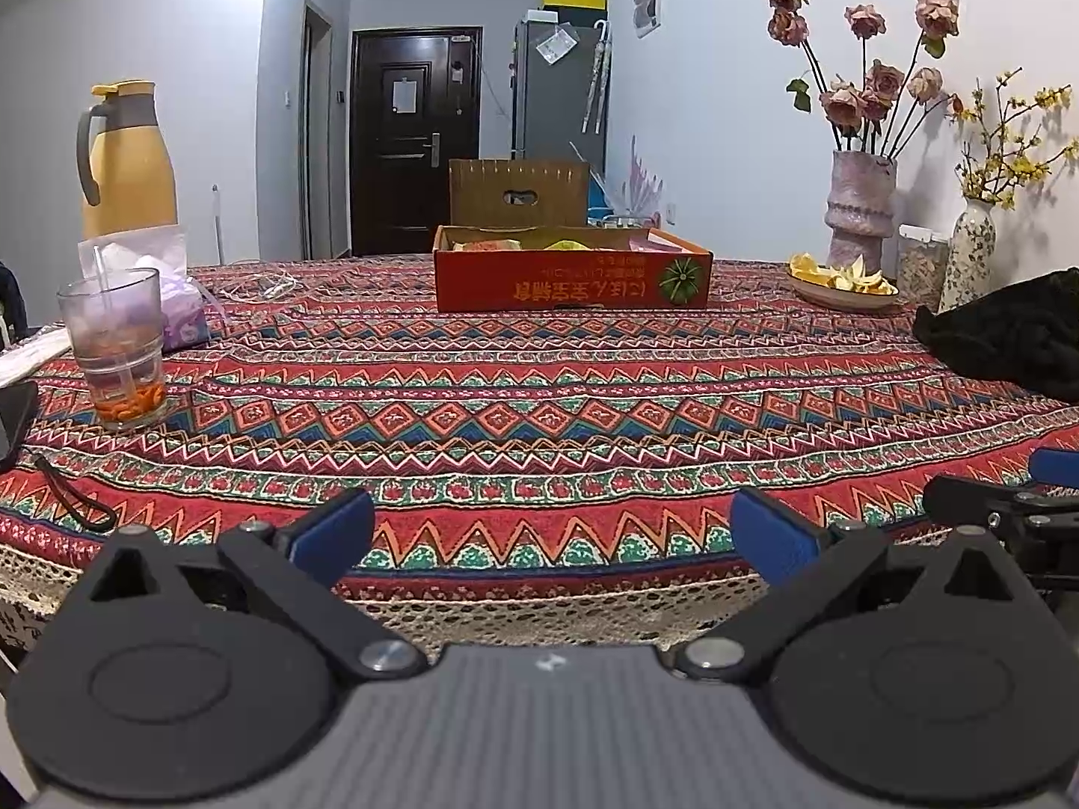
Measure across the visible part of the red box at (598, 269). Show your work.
True size ~ 32.3 cm
Endpoints: (435, 269), (710, 269)
Size in pixels = 710 - 435 = 275 px
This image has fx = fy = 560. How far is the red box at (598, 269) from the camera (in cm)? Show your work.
Depth = focal length * true size / size in pixels = 560 * 32.3 / 275 = 65.8 cm
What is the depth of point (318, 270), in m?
0.838
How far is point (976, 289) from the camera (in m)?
0.618
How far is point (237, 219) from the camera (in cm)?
262.4
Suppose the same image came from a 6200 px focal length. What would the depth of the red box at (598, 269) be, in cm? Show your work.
Depth = focal length * true size / size in pixels = 6200 * 32.3 / 275 = 728.2 cm
